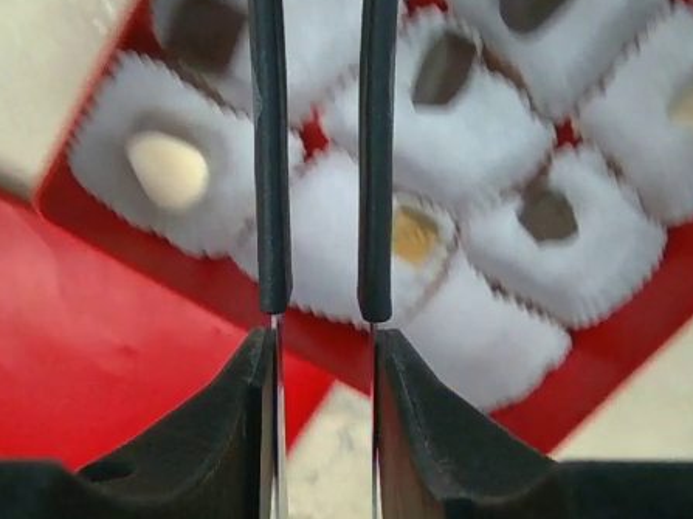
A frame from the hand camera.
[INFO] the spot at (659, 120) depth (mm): 288
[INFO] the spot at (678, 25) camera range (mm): 267
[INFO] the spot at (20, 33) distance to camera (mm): 275
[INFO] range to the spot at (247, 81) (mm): 271
